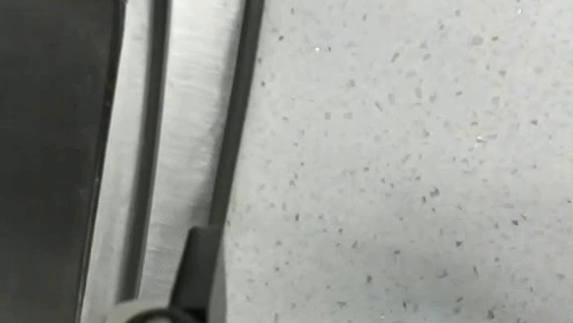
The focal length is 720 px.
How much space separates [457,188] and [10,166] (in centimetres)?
25.9

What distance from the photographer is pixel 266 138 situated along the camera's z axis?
0.266 metres

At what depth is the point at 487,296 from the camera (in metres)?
0.275

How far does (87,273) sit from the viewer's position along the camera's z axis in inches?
10.66

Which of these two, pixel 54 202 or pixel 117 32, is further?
pixel 54 202

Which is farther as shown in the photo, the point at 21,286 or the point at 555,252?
the point at 21,286

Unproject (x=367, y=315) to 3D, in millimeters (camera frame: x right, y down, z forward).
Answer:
(32, 60, 281)

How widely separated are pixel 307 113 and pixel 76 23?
17.6 cm

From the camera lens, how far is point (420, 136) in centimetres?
26.4

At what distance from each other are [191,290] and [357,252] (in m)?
0.153

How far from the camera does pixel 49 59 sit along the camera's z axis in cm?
38.7

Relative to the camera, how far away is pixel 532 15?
0.827ft

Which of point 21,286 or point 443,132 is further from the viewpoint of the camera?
point 21,286

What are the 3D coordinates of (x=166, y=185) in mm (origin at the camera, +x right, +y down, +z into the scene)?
(-44, 9, 262)

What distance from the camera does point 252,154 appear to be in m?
0.268

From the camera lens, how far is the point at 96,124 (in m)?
0.393

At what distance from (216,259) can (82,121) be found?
0.274m

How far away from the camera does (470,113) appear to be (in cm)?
26.1

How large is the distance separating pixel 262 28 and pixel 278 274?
9.4cm

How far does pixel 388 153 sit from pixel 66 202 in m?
0.216

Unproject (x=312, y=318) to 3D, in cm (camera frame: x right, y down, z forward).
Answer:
(1.0, 6.2, 28.3)
